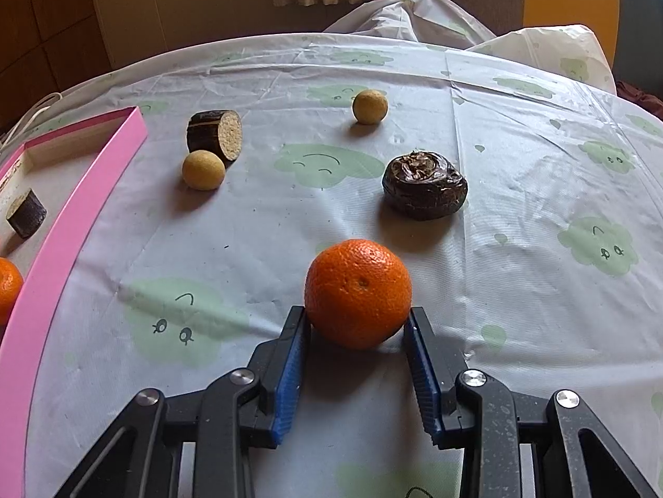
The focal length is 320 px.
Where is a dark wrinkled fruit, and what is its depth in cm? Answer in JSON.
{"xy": [423, 185], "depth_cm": 14.8}
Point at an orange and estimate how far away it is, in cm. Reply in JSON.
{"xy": [356, 296], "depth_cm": 10.1}
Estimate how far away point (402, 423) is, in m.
0.097
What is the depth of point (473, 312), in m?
0.127
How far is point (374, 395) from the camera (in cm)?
10.5
